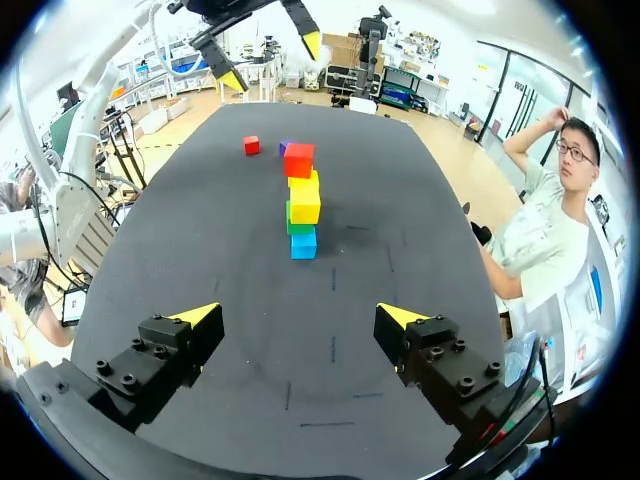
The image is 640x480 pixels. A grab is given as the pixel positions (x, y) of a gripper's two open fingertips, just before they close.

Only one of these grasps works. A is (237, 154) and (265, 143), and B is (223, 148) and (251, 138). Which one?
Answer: A

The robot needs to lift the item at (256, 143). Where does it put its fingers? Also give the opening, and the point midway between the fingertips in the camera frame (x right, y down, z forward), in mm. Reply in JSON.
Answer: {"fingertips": [[240, 150], [263, 146]], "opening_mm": 52, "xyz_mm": [-117, -182, 419]}

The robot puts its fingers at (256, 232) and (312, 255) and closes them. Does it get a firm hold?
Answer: No

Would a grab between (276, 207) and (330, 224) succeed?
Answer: Yes

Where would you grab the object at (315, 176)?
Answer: [[274, 178], [329, 183]]

